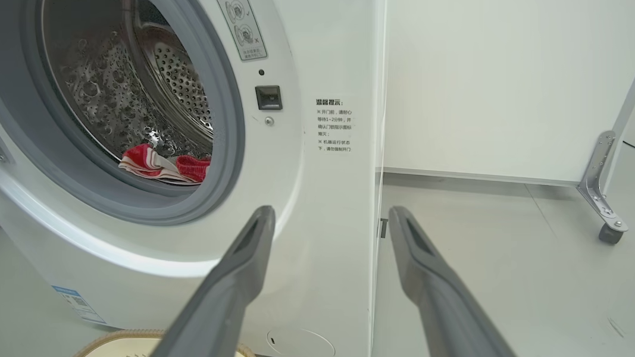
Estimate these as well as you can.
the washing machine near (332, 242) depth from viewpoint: 30 cm
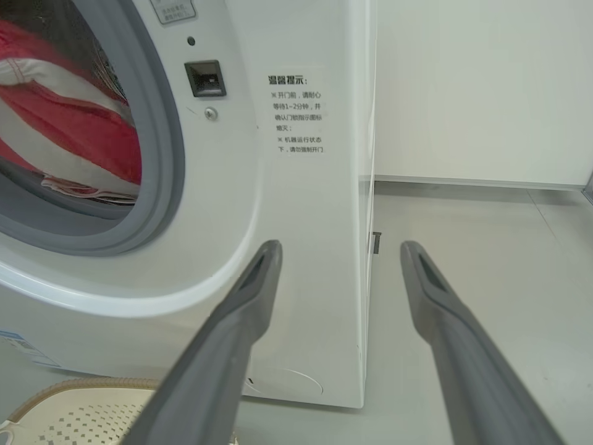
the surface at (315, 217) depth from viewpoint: 21 cm
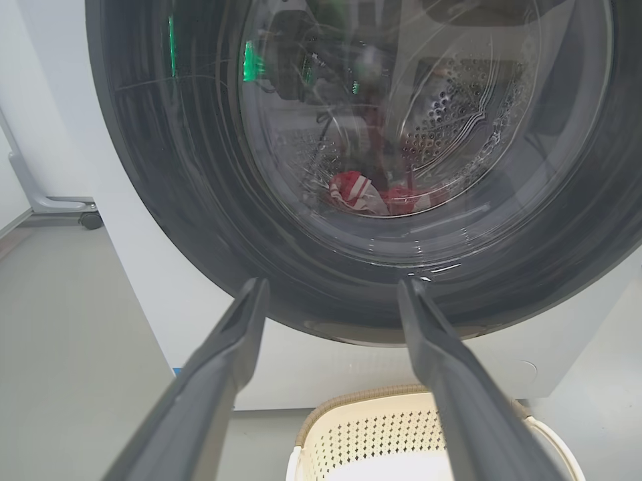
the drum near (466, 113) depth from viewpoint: 31 cm
